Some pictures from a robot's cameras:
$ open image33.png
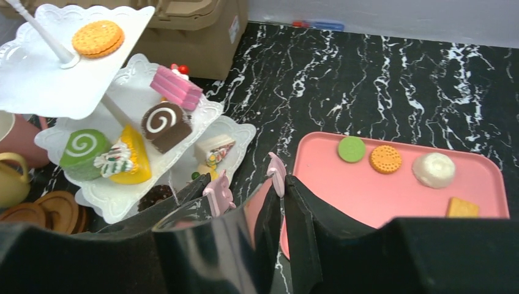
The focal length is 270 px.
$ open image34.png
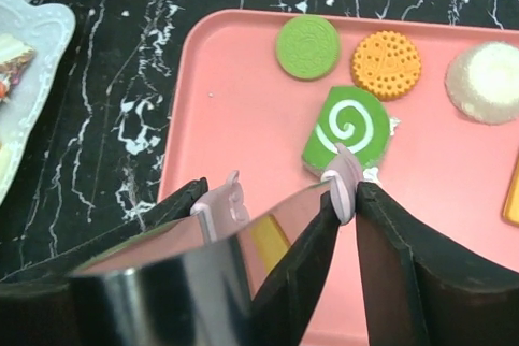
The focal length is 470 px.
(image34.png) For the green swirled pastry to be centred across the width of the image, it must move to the left.
